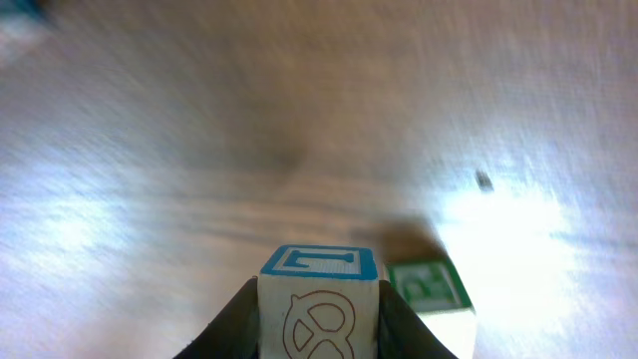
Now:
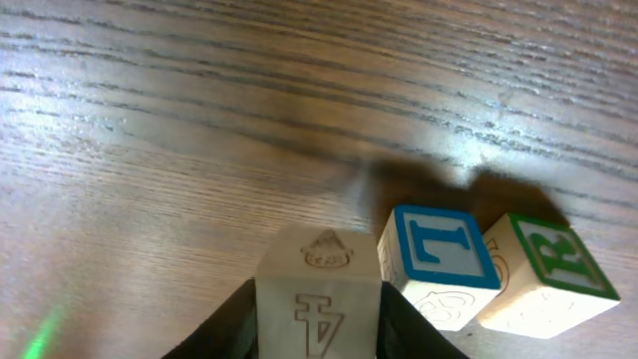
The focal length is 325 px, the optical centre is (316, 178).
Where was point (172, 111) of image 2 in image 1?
[162, 221]
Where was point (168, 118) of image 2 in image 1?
[160, 226]
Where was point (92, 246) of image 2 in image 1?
[107, 333]
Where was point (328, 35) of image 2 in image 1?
[251, 166]
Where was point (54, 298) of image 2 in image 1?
out of view
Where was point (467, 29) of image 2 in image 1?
[333, 153]
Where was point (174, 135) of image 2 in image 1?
[165, 237]
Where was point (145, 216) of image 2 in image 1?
[147, 302]
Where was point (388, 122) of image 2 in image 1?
[304, 213]
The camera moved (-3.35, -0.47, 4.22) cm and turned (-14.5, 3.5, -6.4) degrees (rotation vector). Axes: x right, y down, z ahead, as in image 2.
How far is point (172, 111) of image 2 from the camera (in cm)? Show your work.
Match in image 1: (162, 221)
Lens distortion: small
Corrected for the turn = (162, 221) rotated by (14.5, -3.5, 6.4) degrees = (137, 119)
Shift in x = 137 - 172 = -35 px
Pixels from centre = 137 - 316 = -179 px
Depth = (focal length * move right - pixels from centre * move ahead) / shift = (325 * (-3.35) - (-179) * 4.22) / (-35) = (-1088.75 - (-755.38)) / (-35) = -333.37 / (-35) = 9.5 cm
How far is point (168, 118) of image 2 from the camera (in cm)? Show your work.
Match in image 1: (160, 226)
Lens distortion: small
Corrected for the turn = (160, 226) rotated by (14.5, -3.5, 6.4) degrees = (135, 124)
Shift in x = 135 - 168 = -33 px
Pixels from centre = 135 - 316 = -181 px
Depth = (focal length * move right - pixels from centre * move ahead) / shift = (325 * (-3.35) - (-181) * 4.22) / (-33) = (-1088.75 - (-763.82)) / (-33) = -324.93 / (-33) = 9.8 cm
